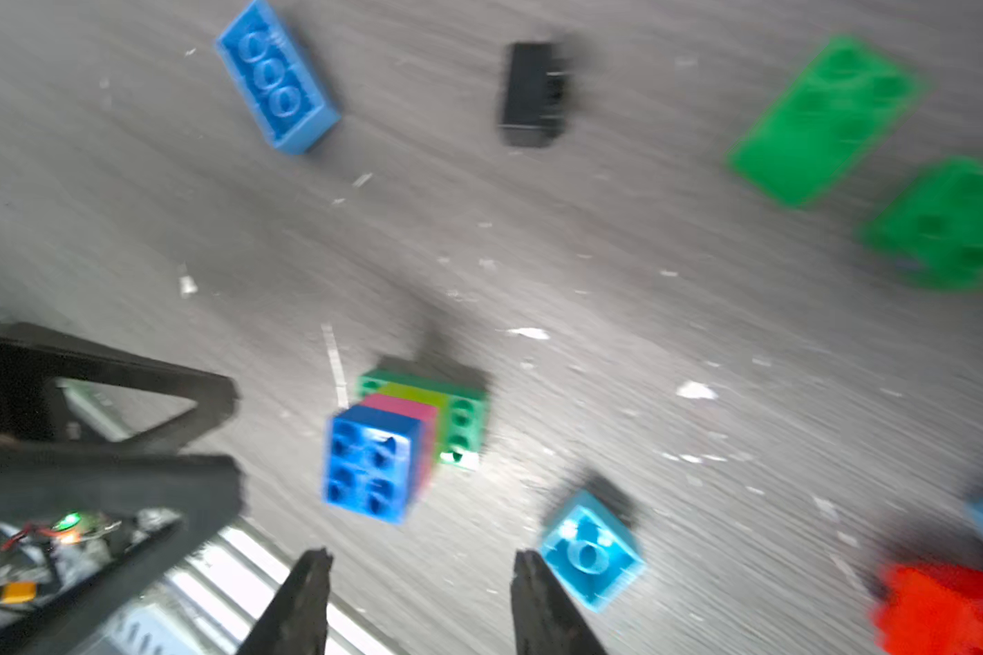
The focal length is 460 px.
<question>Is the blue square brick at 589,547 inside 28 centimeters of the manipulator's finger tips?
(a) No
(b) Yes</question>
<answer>(b) Yes</answer>
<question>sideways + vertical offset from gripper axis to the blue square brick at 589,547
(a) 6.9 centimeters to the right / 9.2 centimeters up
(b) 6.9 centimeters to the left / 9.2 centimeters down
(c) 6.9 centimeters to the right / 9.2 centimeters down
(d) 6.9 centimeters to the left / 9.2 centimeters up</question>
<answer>(c) 6.9 centimeters to the right / 9.2 centimeters down</answer>
